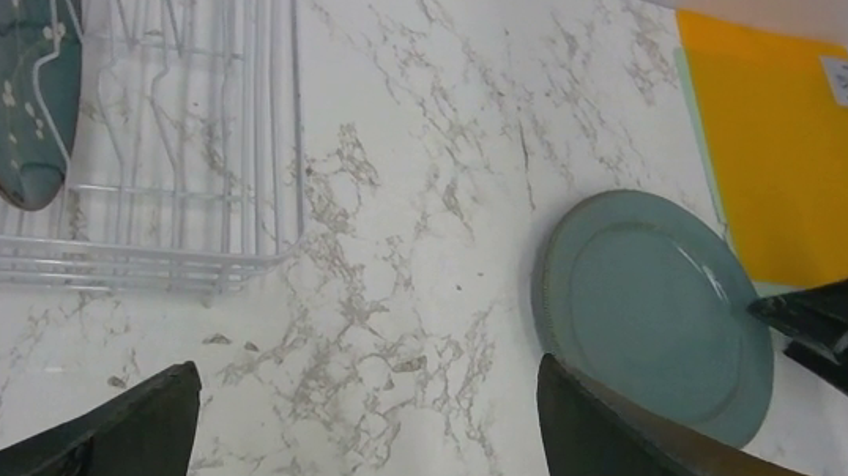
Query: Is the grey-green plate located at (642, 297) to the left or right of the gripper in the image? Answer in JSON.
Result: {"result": "right"}
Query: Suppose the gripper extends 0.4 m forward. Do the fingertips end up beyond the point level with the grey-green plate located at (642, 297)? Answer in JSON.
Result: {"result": true}
